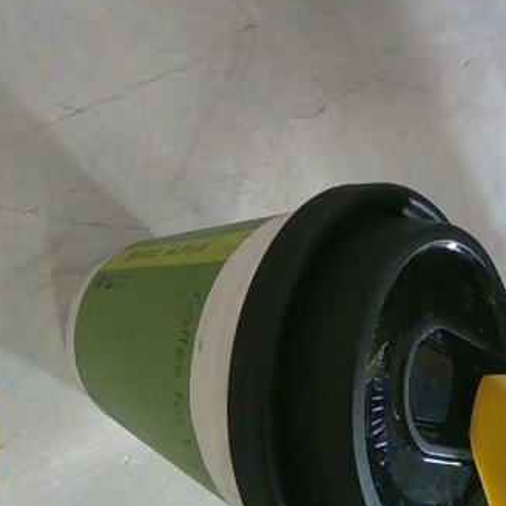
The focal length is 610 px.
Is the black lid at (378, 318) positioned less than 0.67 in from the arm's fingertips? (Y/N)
N.
